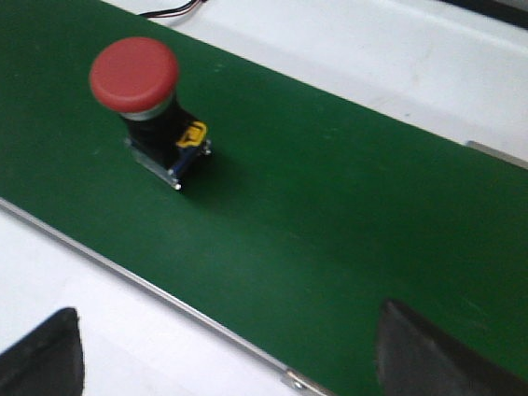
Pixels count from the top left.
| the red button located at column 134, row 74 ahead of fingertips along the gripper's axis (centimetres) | 9 |
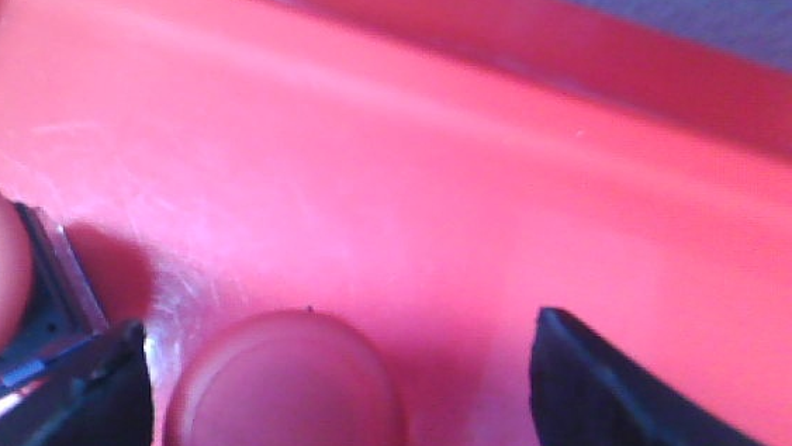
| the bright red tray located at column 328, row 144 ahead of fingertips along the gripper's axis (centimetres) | 9 |
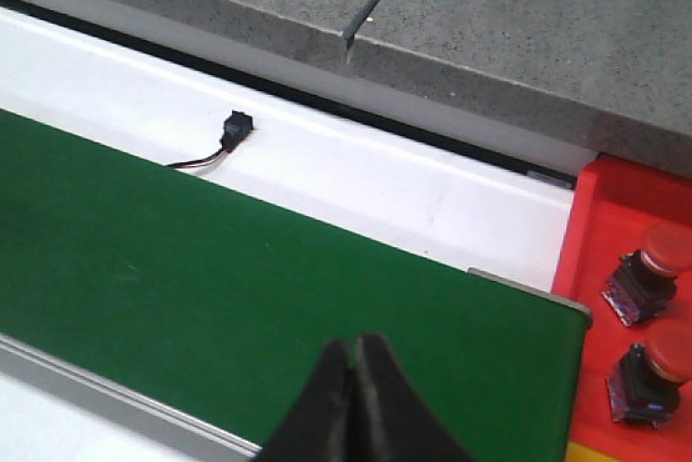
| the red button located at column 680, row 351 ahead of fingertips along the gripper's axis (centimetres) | 20 |
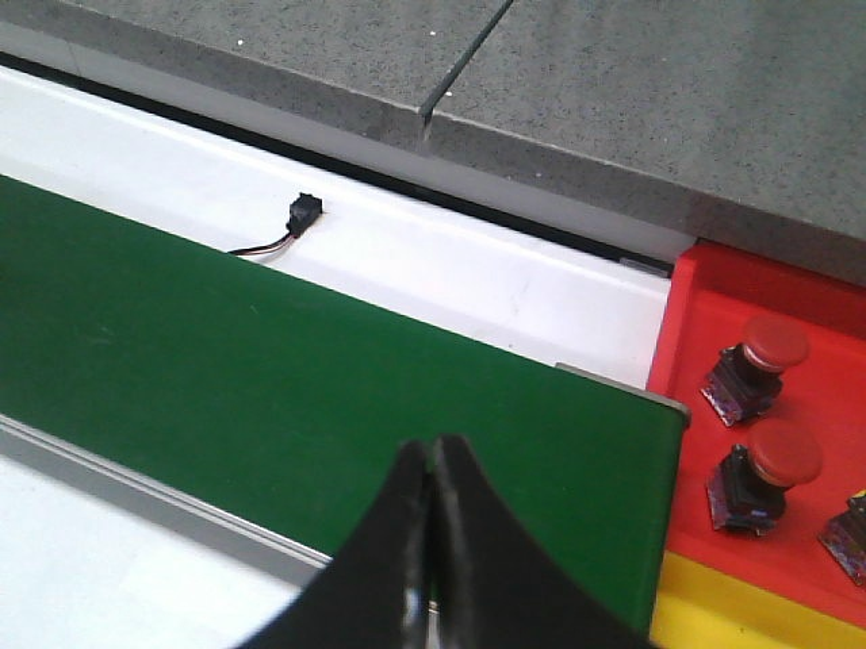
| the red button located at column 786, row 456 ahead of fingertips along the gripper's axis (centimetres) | 20 |
